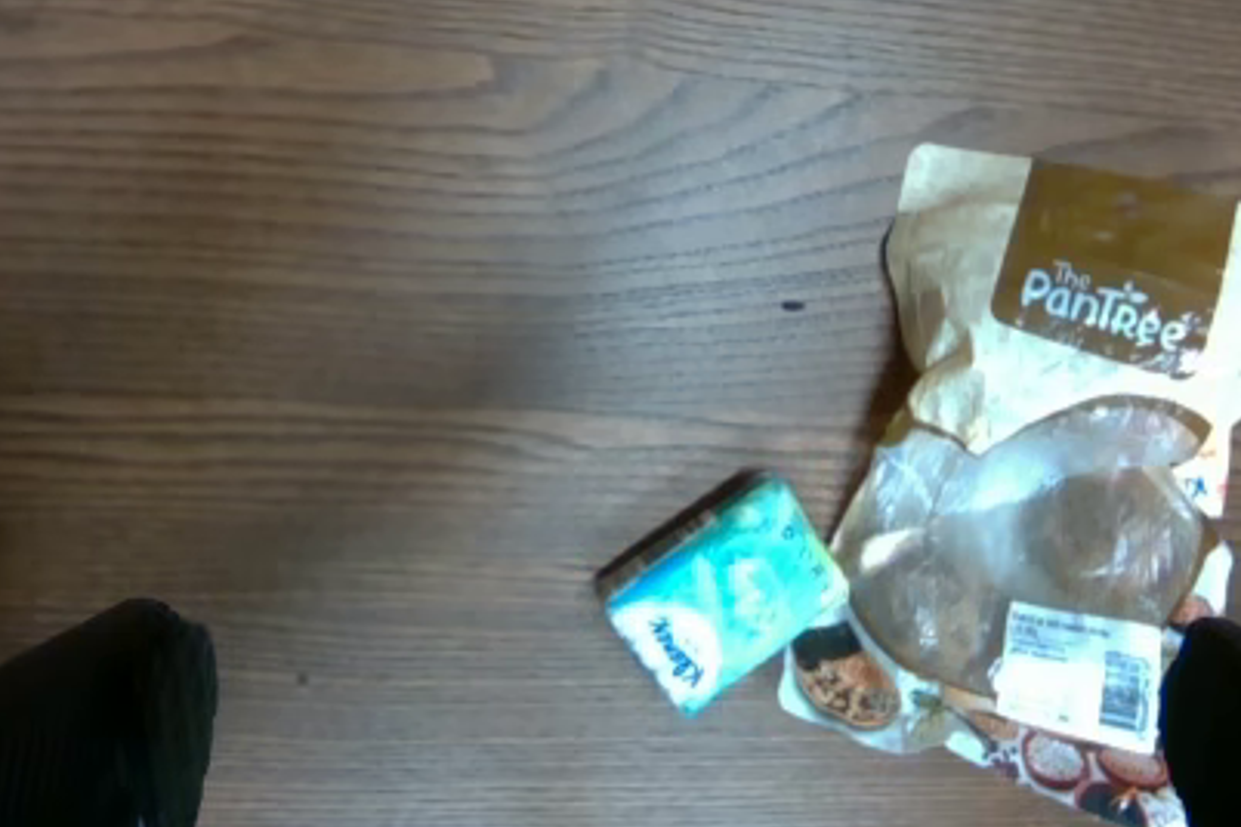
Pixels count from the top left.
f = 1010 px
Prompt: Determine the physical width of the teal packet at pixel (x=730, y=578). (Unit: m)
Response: Roughly 0.073 m.

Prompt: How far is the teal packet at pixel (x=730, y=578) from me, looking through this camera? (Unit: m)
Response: Roughly 0.343 m.

